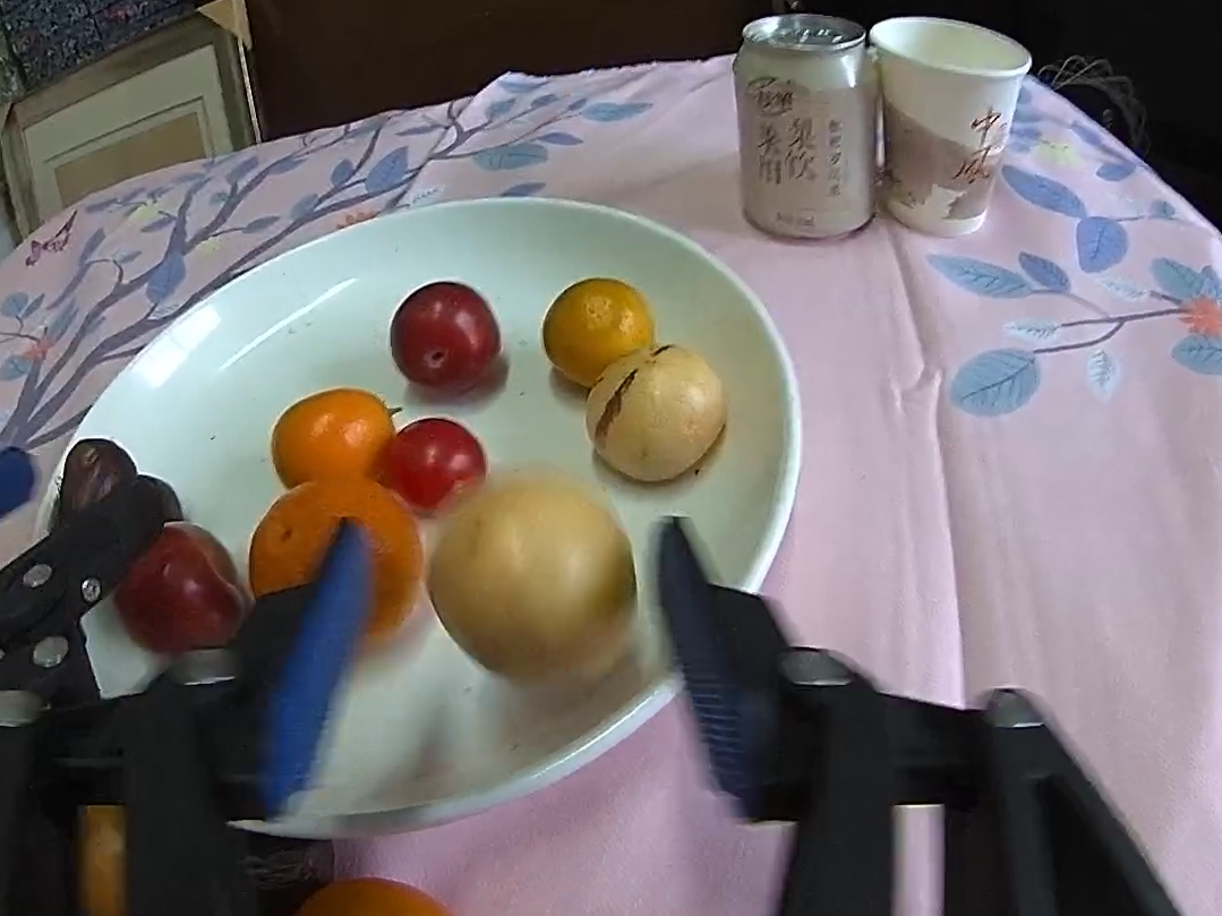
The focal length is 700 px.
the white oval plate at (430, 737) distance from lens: 155 millimeters
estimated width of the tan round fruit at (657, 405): 40 millimeters
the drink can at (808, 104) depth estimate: 251 millimeters
